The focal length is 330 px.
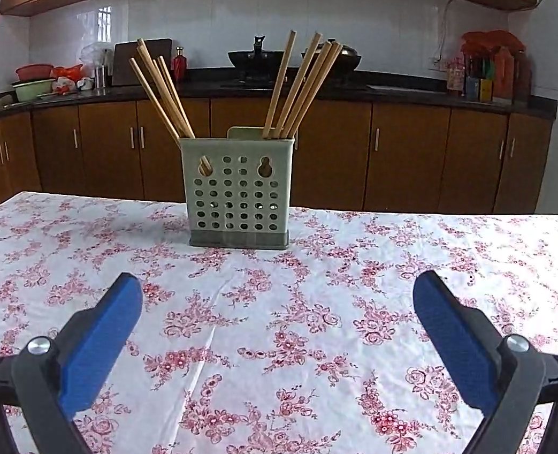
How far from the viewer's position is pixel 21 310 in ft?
0.858

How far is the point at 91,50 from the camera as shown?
5.568ft

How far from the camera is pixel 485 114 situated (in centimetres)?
135.7

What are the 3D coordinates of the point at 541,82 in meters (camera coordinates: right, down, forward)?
(1.609, -0.809, 1.372)

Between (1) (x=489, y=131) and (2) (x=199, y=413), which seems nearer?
(2) (x=199, y=413)

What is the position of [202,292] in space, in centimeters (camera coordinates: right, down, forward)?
(-7.9, 6.9, 33.3)

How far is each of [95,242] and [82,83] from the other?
1.973 meters

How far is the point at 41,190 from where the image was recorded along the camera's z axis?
163.4cm

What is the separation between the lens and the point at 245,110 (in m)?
1.411

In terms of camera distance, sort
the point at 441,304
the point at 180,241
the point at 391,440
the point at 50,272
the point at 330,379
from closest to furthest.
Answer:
the point at 441,304 → the point at 391,440 → the point at 330,379 → the point at 50,272 → the point at 180,241

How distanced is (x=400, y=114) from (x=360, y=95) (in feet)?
0.703

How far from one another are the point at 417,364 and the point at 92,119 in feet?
5.682

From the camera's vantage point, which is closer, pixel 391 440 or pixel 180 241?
pixel 391 440

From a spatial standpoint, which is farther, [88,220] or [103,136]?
[103,136]

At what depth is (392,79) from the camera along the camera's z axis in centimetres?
181.5

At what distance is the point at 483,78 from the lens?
5.256ft

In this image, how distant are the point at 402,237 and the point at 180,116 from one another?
339 mm

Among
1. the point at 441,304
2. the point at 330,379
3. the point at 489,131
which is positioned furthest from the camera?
the point at 489,131

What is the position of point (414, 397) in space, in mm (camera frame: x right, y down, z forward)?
(103, 135, 215)

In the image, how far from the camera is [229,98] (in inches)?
54.69

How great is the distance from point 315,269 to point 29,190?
1906 mm

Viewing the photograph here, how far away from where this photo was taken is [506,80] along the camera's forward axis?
141.4 centimetres

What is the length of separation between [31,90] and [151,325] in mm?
2234
